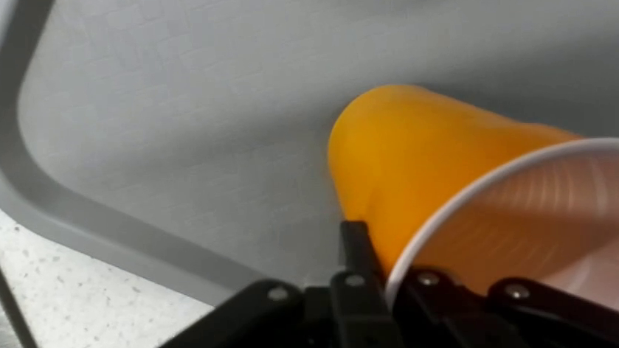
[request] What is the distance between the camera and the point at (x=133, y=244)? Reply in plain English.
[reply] Around 24.2cm.
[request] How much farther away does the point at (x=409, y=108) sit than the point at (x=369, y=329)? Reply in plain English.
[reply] Looks like 9.5cm.
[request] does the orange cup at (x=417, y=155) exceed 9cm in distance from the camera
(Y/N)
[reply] Y
